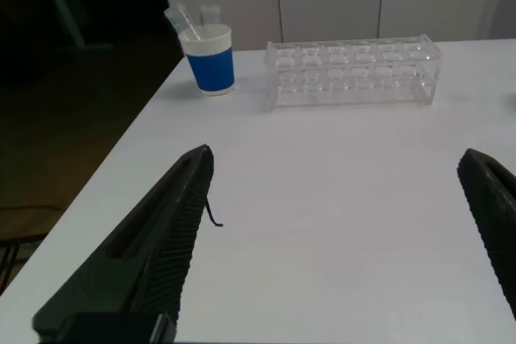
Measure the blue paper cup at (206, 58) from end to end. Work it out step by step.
True size ≈ 10.4 cm
Endpoints: (204, 25), (209, 94)
Apparent size = sqrt((209 - 204)^2 + (94 - 25)^2) = 69 px
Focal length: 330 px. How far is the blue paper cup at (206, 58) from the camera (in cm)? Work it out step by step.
Depth = focal length * true size / apparent size = 330 * 10.4 / 69 = 49.7 cm
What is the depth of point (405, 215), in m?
0.32
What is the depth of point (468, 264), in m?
0.28
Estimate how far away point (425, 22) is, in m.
1.23
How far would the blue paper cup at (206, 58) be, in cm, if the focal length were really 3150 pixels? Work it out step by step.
Depth = focal length * true size / apparent size = 3150 * 10.4 / 69 = 474.8 cm
